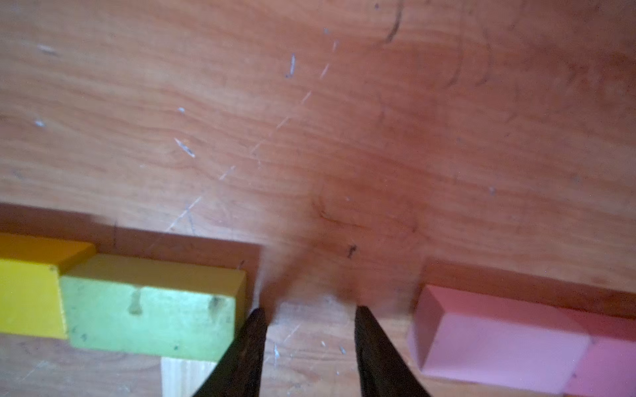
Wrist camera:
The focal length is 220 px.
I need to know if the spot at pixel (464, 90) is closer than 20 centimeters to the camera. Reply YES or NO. YES
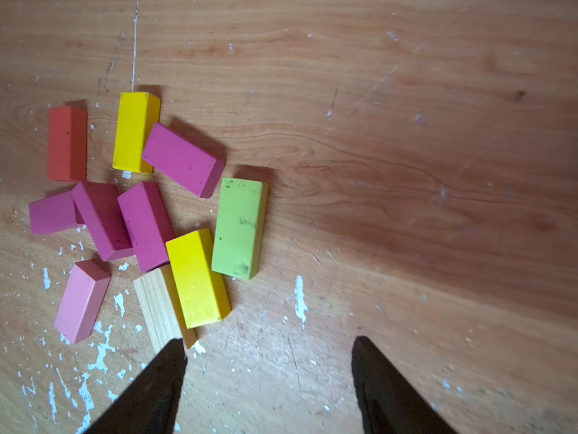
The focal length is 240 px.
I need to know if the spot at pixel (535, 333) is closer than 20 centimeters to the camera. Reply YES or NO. YES
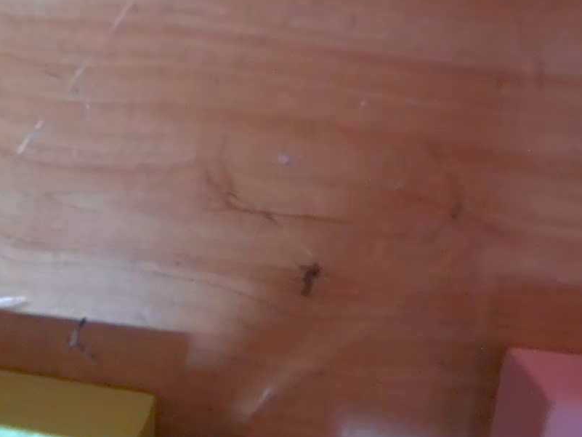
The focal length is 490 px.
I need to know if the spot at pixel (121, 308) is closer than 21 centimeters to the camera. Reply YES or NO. YES
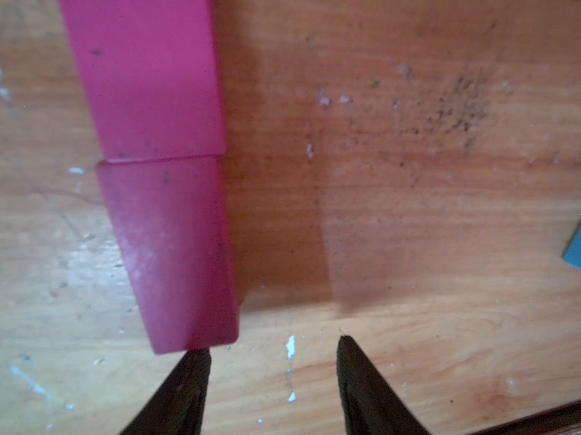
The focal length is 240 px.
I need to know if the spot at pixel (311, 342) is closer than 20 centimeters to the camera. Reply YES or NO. YES
